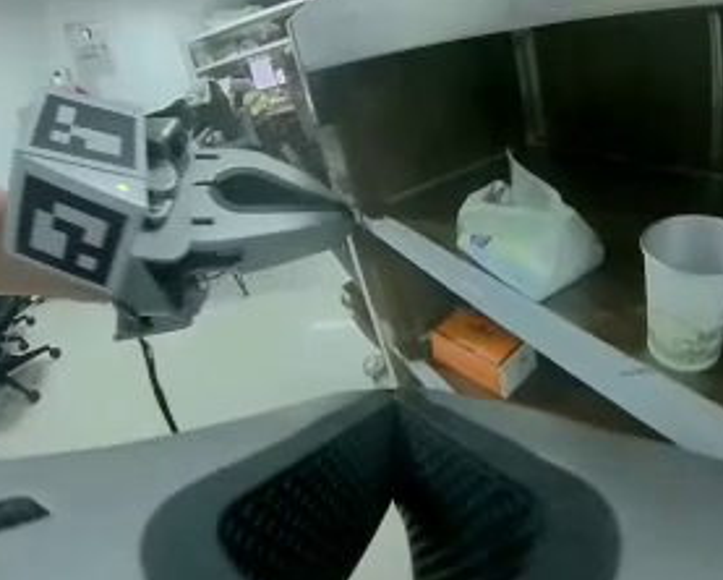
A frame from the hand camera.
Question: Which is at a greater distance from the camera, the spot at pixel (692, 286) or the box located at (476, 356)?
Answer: the box located at (476, 356)

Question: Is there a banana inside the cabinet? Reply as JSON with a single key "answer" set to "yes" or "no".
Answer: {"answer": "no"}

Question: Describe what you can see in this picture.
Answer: A gripper with square black-and-white markers is held near a dark cabinet containing a cup, a pale plastic packet and a small box, with a bright room and part of a wheeled chair in the background.

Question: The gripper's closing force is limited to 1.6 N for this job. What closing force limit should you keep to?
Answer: I should keep the closing force to no more than 1.6 N.

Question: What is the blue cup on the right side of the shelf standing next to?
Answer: The cup is white rather than blue, and it stands next to a pale plastic-wrapped packet.

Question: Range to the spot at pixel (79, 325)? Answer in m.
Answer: 2.529 meters

